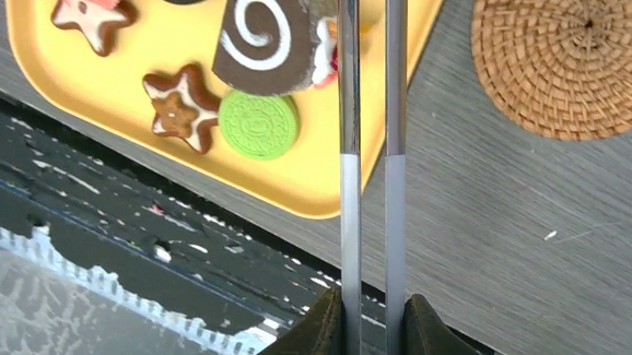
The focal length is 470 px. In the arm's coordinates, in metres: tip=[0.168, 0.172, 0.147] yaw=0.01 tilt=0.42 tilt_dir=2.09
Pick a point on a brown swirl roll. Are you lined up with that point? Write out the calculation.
Brown swirl roll: pixel (277, 9)
Where the gripper would land: (428, 157)
Offset right in the image ≈ -0.066 m
Offset up in the image ≈ 0.078 m
Image right, in the arm's axes = (cos(yaw), sin(yaw)) = (cos(0.01), sin(0.01)) = (1.000, 0.010)
Image up, in the arm's axes = (-sin(yaw), cos(yaw)) = (-0.010, 1.000)
Move = offset right * image right + offset up * image up = -0.066 * (1.000, 0.010) + 0.078 * (-0.010, 1.000) = (-0.067, 0.077) m
Goal = tip + move = (0.168, 0.172) + (-0.067, 0.077) = (0.101, 0.249) m
Distance to move = sqrt((-0.067)^2 + 0.077^2) = 0.102 m
Lined up (within 0.02 m)? 0.102 >= 0.02, so no
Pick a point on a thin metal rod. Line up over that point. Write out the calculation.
Thin metal rod: pixel (351, 341)
Where the gripper would land: (428, 157)
Offset right in the image ≈ 0.001 m
Offset up in the image ≈ 0.006 m, ignoring height (the point only appears below the landing spot because of the viewpoint)
Image right, in the arm's axes = (cos(yaw), sin(yaw)) = (cos(0.01), sin(0.01)) = (1.000, 0.010)
Image up, in the arm's axes = (-sin(yaw), cos(yaw)) = (-0.010, 1.000)
Move = offset right * image right + offset up * image up = 0.001 * (1.000, 0.010) + 0.006 * (-0.010, 1.000) = (0.001, 0.006) m
Goal = tip + move = (0.168, 0.172) + (0.001, 0.006) = (0.169, 0.178) m
Distance to move = sqrt(0.001^2 + 0.006^2) = 0.006 m
Lined up before moving (within 0.02 m)? 0.006 < 0.02, so yes
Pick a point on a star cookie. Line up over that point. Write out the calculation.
Star cookie: pixel (186, 106)
Where the gripper would land: (428, 157)
Offset right in the image ≈ -0.136 m
Offset up in the image ≈ 0.026 m
Image right, in the arm's axes = (cos(yaw), sin(yaw)) = (cos(0.01), sin(0.01)) = (1.000, 0.010)
Image up, in the arm's axes = (-sin(yaw), cos(yaw)) = (-0.010, 1.000)
Move = offset right * image right + offset up * image up = -0.136 * (1.000, 0.010) + 0.026 * (-0.010, 1.000) = (-0.136, 0.025) m
Goal = tip + move = (0.168, 0.172) + (-0.136, 0.025) = (0.032, 0.197) m
Distance to move = sqrt((-0.136)^2 + 0.025^2) = 0.138 m
Lined up before moving (within 0.02 m)? 0.138 >= 0.02, so no
